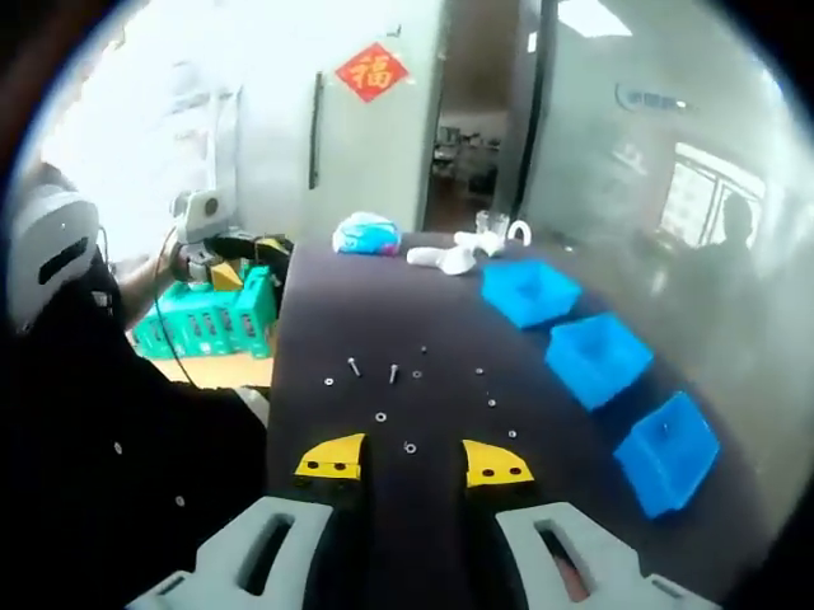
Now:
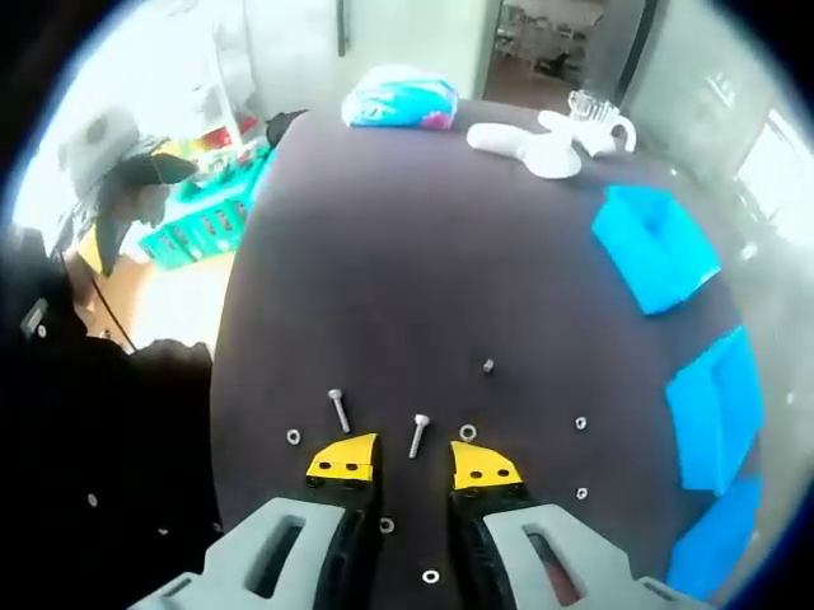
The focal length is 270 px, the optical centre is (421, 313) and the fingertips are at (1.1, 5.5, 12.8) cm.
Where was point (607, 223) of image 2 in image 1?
[488, 288]
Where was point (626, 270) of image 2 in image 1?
[504, 309]
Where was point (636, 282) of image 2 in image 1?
[511, 314]
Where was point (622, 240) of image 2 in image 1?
[497, 294]
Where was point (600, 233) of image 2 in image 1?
[486, 295]
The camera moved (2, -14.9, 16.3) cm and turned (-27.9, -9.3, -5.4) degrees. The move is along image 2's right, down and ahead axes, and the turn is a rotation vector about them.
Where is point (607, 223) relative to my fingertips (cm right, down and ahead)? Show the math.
Match in image 1: (488, 288)
Lens distortion: too large to triangulate
Depth by eye ~ 20.3 cm
Right of the camera ~ 17.8 cm
Down from the camera ~ -8.7 cm
From the fingertips = (right, down, depth) - fingertips = (17.8, -8.7, 20.3) - (1.1, 5.5, 12.8) = (16.7, -14.2, 7.5) cm
Would closing now pinch that exact spot? no
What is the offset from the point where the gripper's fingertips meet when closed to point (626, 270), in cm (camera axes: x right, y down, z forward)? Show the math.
Match in image 1: (504, 309)
Lens distortion: too large to triangulate
Depth by eye ~ 19.7 cm
Right of the camera ~ 19.1 cm
Down from the camera ~ -4.1 cm
From the fingertips = (right, down, depth) - fingertips = (19.1, -4.1, 19.7) - (1.1, 5.5, 12.8) = (18.0, -9.6, 6.9) cm
Would closing now pinch that exact spot? no
